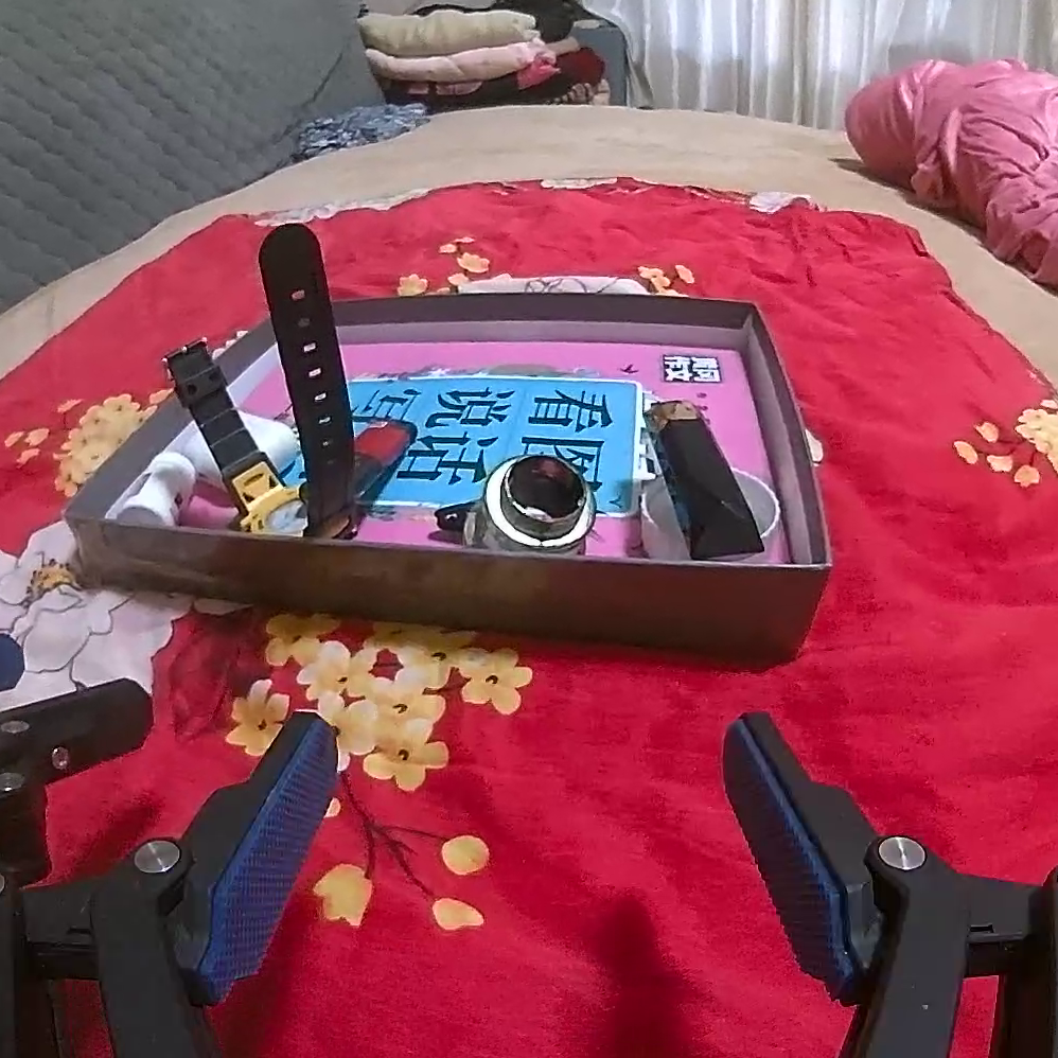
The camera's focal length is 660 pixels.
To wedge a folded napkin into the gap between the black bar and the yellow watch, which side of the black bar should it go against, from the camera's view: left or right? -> left
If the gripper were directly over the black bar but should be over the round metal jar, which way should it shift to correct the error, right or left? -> left
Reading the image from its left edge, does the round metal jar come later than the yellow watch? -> yes
